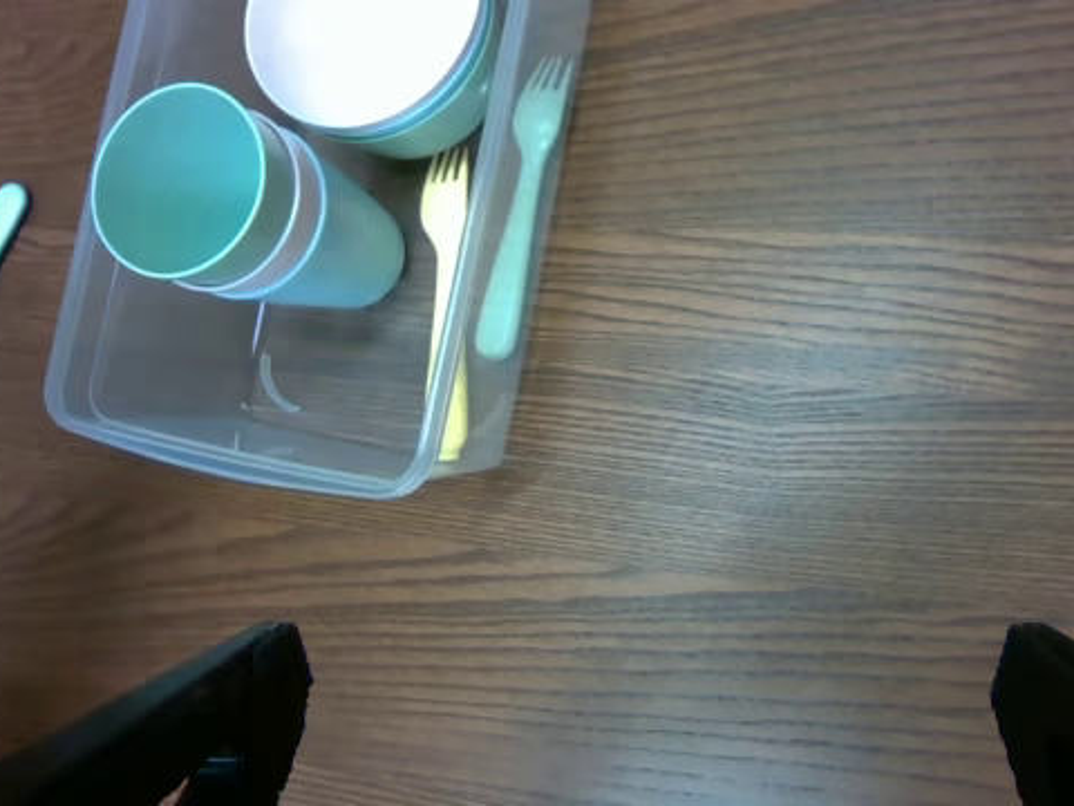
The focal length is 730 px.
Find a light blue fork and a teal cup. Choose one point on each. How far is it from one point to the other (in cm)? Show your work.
Light blue fork: pixel (544, 92), depth ≈ 31.8 cm
Teal cup: pixel (191, 177), depth ≈ 30.6 cm
Offset in the image plane ≈ 15.4 cm
Depth offset = 31.8 - 30.6 = 1.2 cm
Total distance = √(offset in the image plane² + depth offset²) = √(15.4² + 1.2²) = 15.4 cm
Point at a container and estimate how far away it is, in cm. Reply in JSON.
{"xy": [285, 399], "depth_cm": 39.5}
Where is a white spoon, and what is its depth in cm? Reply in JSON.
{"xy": [12, 200], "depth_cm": 44.7}
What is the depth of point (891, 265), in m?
0.331
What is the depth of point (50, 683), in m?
0.412
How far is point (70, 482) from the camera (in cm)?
42.3
